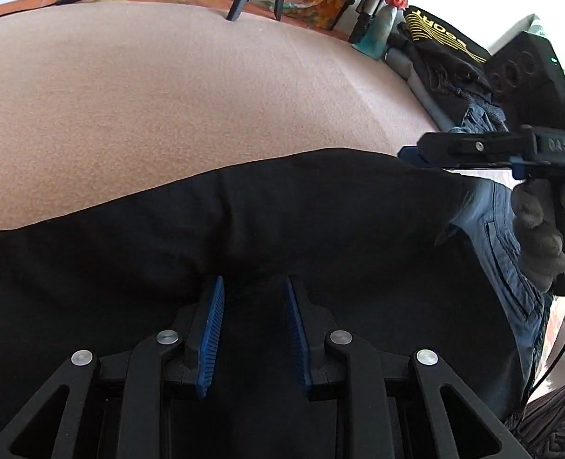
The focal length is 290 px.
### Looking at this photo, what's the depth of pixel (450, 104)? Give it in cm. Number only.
33.5

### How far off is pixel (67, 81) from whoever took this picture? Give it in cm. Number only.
14.8

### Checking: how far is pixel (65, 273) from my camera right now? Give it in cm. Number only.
10.0

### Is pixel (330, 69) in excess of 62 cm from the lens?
no

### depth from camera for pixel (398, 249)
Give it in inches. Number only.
7.0

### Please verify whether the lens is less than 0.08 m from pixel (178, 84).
no

